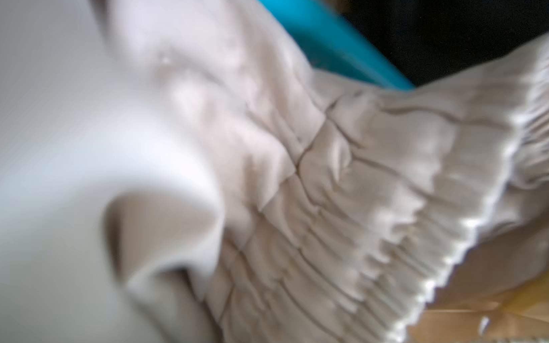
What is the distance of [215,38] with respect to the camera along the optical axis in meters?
0.081

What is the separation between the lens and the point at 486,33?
7.51 inches

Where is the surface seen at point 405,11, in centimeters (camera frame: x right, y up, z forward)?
(11.9, 13.7, 21.2)

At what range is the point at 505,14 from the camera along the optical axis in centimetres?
17.7

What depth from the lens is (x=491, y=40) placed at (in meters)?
0.192

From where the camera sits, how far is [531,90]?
0.056 m

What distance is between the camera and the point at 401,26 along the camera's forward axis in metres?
0.219

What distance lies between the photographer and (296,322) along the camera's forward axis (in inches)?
2.79

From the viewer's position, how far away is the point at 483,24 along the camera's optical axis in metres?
0.188

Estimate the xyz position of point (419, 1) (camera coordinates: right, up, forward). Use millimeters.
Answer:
(127, 140, 206)

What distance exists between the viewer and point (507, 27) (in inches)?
7.14
